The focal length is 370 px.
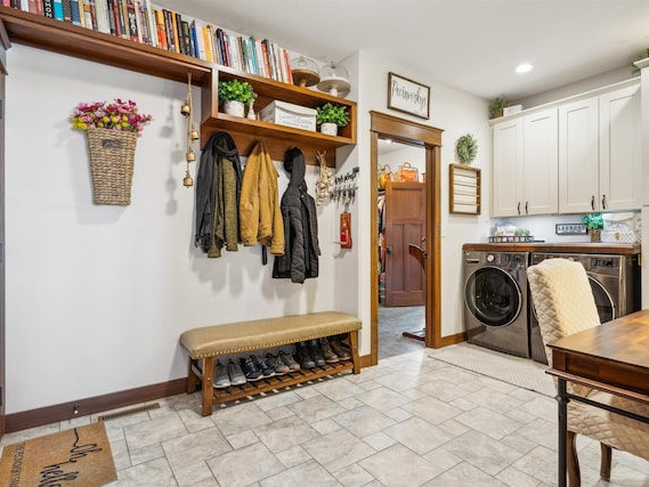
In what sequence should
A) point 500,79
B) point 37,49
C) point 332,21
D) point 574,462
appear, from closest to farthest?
1. point 574,462
2. point 37,49
3. point 332,21
4. point 500,79

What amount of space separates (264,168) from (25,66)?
145 cm

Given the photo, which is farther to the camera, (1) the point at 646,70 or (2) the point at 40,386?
(1) the point at 646,70

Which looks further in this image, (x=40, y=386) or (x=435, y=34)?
(x=435, y=34)

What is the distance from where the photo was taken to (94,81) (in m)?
2.31

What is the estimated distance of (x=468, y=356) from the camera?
3379 mm

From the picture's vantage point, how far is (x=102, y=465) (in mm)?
1787

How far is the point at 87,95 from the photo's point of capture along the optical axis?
90.0 inches

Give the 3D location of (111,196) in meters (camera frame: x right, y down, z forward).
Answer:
(-1.28, -0.28, 2.27)

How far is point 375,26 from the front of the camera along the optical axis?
8.88 ft

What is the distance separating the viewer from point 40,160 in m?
2.17

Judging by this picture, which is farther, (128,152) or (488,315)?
(488,315)

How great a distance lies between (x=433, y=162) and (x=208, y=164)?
2.18 metres

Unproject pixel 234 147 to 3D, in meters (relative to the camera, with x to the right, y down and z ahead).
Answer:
(-0.65, -0.69, 2.69)

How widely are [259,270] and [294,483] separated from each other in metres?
1.60

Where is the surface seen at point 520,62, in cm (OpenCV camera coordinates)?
(172, -159, 319)

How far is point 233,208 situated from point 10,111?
1295 millimetres

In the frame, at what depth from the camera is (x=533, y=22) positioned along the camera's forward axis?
8.54 feet

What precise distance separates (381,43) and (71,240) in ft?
8.63

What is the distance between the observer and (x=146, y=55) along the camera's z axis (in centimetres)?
224

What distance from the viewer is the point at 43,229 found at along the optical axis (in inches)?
85.9

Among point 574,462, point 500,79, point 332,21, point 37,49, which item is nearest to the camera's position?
point 574,462

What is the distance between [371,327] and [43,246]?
2353 mm
